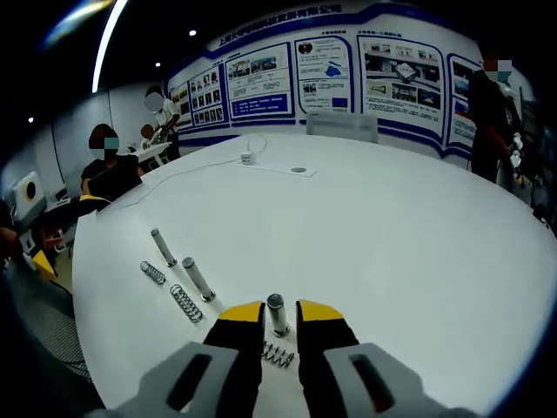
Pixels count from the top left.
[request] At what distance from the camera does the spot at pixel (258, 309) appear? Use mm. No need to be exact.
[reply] 95
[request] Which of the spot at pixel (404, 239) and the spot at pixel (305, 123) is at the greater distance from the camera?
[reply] spot at pixel (305, 123)
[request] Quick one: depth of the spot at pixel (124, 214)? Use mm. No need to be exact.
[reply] 359
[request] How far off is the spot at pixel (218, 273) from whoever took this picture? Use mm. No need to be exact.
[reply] 207
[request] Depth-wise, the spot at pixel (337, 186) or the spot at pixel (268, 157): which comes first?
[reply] spot at pixel (337, 186)
